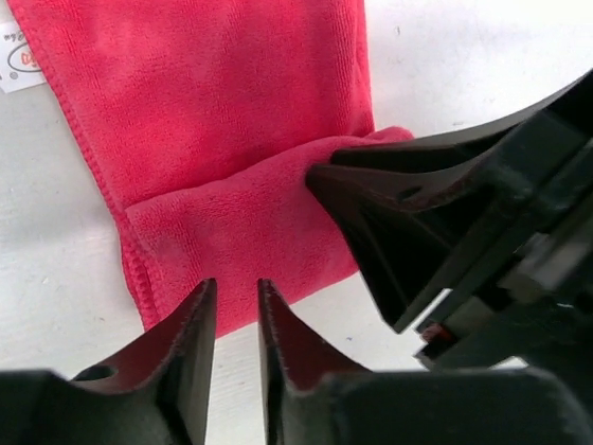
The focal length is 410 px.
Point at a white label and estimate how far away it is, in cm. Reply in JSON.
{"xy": [15, 69], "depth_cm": 16.4}
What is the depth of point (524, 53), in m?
0.283
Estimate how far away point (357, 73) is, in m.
0.213
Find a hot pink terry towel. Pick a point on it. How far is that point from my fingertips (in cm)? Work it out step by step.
Where the fingertips would meet: pixel (238, 283), depth ≈ 14.8 cm
Hot pink terry towel: pixel (208, 76), depth ≈ 18.6 cm
Forward = object depth − fingertip depth = 18.6 − 14.8 = 3.8 cm
Right of the fingertips ≈ -1.6 cm
Down from the fingertips ≈ -8.7 cm
Total distance = √(forward² + right² + down²) = √(3.8² + (-1.6)² + (-8.7)²) = 9.6 cm
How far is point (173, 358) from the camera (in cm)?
7.9
